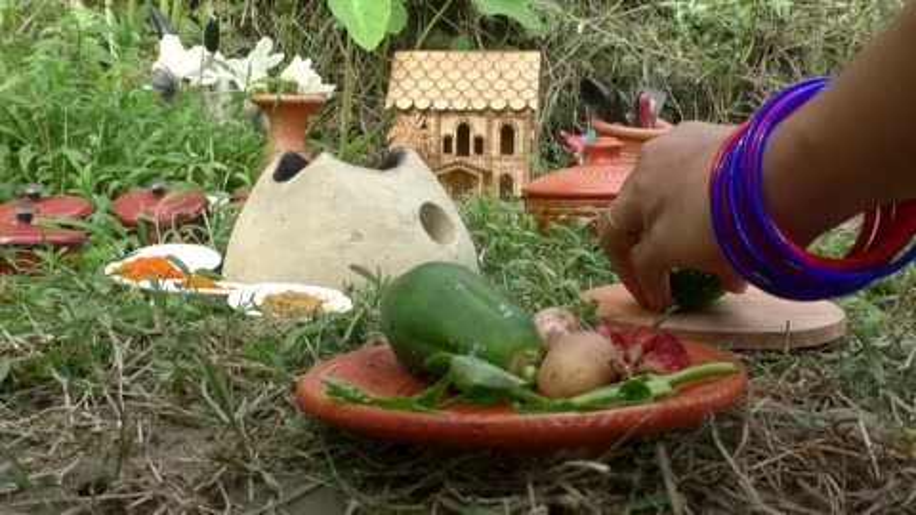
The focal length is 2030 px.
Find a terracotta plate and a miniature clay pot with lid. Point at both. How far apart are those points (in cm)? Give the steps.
Terracotta plate: at (502, 418), depth ≈ 59.8 cm
Miniature clay pot with lid: at (581, 185), depth ≈ 107.9 cm
Difference in the image plane ≈ 10.0 cm
Depth difference = 107.9 − 59.8 = 48.1 cm
Straight-line distance = √(difference in the image plane² + depth difference²) = √(10.0² + 48.1²) = 49.1 cm
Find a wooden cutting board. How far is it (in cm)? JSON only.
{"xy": [733, 319], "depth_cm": 79.1}
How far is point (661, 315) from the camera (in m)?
0.784
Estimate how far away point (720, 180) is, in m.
0.648
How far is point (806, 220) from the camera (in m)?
0.642
